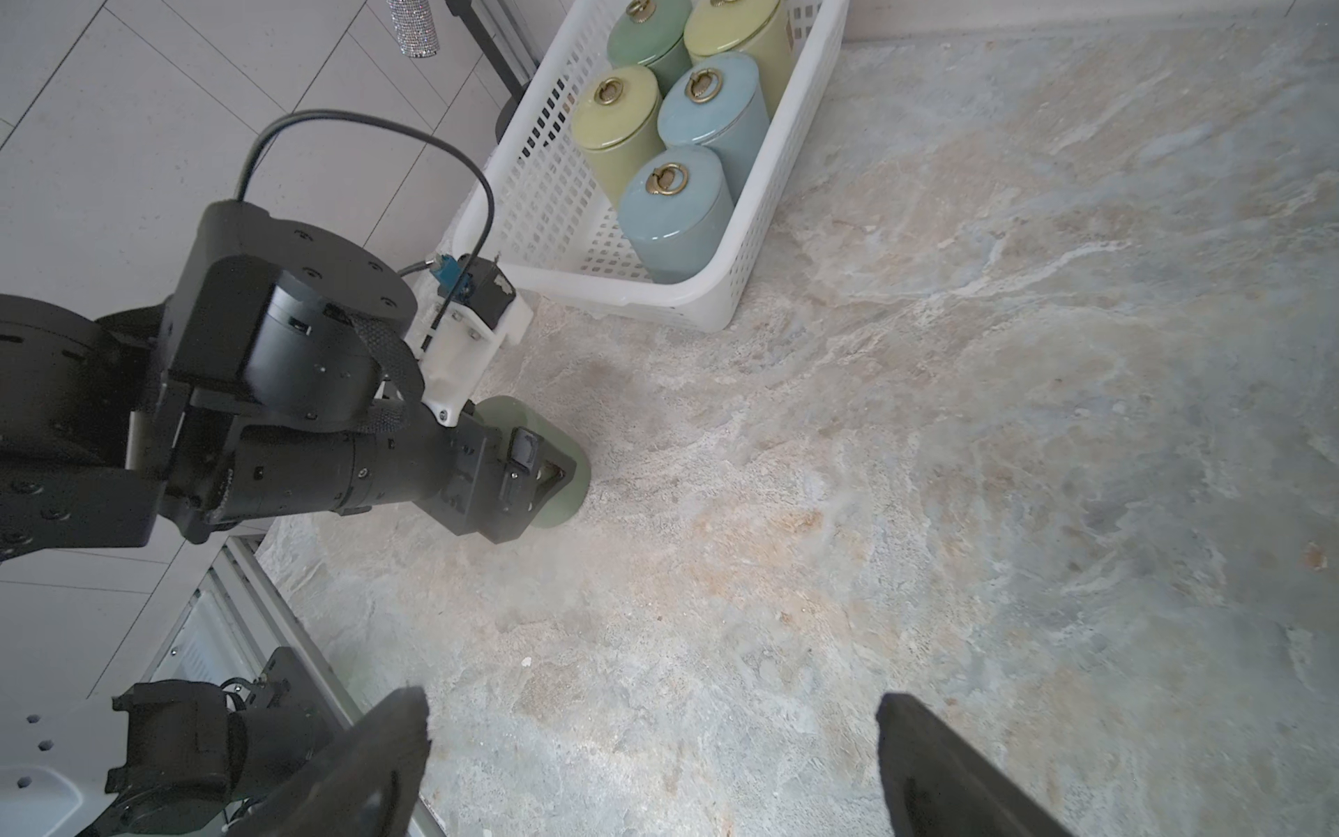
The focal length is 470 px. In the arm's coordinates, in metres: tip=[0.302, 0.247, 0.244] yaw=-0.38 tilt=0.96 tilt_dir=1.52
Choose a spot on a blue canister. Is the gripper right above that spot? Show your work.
Blue canister: pixel (676, 204)
Going straight down, the gripper lands at: (812, 681)
Gap right in the picture: about -0.040 m
Gap up in the picture: about 0.287 m
Picture right, in the arm's axes = (cos(yaw), sin(yaw)) = (cos(-0.38), sin(-0.38)) = (0.929, -0.371)
Picture up, in the arm's axes = (-sin(yaw), cos(yaw)) = (0.371, 0.929)
Move = gap right * picture right + gap up * picture up = -0.040 * (0.929, -0.371) + 0.287 * (0.371, 0.929) = (0.069, 0.281) m
Target = tip + move = (0.302, 0.247) + (0.069, 0.281) = (0.371, 0.528) m
Length of the move = sqrt(0.069^2 + 0.281^2) = 0.289 m
Lined up (within 0.02 m)? 0.289 >= 0.02, so no
